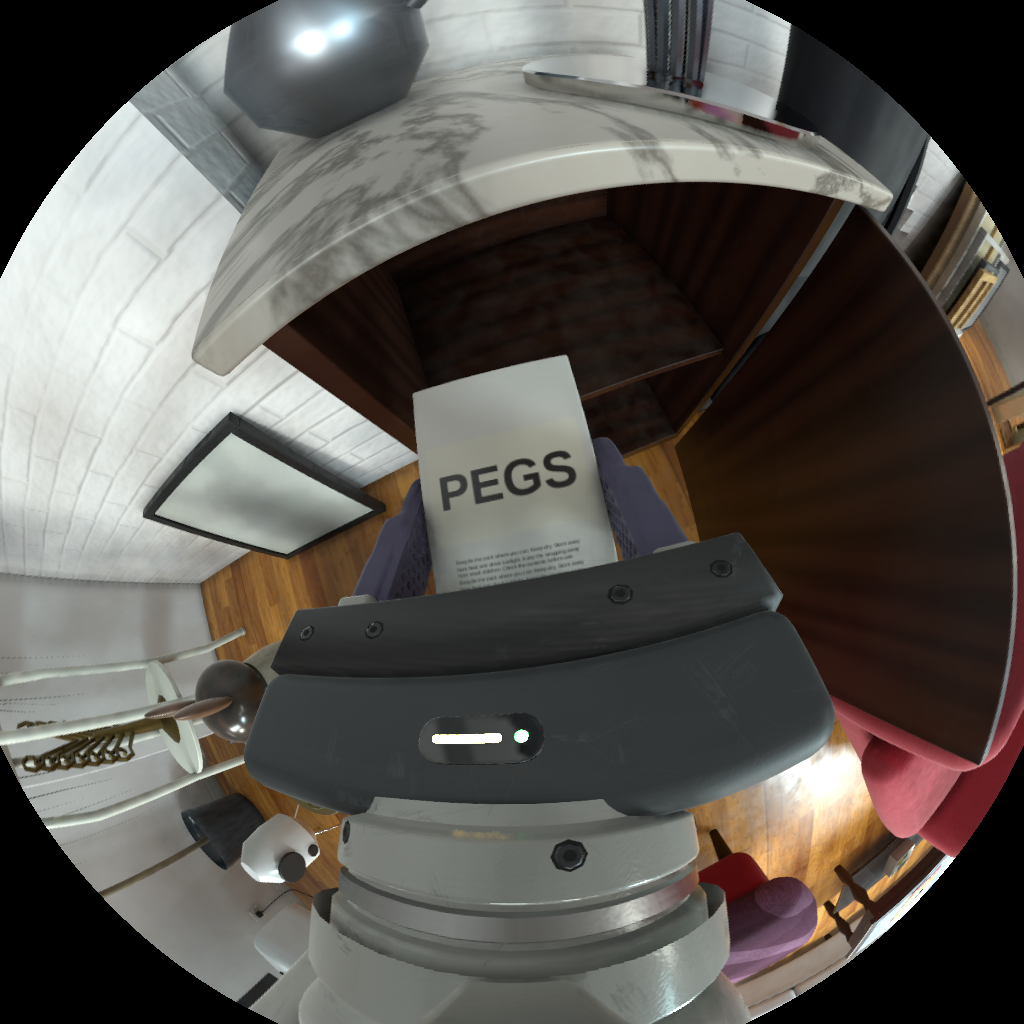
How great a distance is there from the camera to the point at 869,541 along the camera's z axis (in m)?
0.192

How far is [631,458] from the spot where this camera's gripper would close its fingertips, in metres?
0.687

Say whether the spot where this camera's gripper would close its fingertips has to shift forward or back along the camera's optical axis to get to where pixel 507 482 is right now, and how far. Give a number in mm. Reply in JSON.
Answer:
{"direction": "back", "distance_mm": 24}

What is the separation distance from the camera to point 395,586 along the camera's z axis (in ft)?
0.322

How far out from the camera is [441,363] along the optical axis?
43.8 cm

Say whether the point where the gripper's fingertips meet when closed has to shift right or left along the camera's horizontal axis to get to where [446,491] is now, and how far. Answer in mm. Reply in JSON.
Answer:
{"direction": "left", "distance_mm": 26}

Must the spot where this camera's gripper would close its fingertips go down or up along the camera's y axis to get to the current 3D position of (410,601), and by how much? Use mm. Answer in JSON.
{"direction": "down", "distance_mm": 36}

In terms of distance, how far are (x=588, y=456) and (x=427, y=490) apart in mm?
65

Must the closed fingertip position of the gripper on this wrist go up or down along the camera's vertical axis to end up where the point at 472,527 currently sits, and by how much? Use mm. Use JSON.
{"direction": "down", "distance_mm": 22}

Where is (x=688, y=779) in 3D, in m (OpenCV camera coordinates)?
(0.023, 0.034, 0.030)

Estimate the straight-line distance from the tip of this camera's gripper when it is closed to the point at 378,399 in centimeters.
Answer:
14.6

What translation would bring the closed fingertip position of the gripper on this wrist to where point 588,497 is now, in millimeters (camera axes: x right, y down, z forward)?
(28, 11, -29)

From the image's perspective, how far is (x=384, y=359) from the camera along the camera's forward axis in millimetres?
280

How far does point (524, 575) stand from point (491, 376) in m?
0.083

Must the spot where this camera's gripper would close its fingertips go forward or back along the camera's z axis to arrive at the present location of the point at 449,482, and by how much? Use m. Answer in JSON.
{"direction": "back", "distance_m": 0.020}

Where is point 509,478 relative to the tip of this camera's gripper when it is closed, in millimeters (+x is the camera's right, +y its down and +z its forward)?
(-1, 3, -24)

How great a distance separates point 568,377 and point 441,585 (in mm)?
98

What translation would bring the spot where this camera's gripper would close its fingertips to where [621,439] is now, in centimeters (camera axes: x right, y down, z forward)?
(23.4, -13.9, 53.6)

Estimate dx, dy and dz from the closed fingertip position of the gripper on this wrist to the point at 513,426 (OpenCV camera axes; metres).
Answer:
(0.000, -0.018, -0.021)

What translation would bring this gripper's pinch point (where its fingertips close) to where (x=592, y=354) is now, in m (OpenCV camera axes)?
(0.105, -0.191, 0.252)
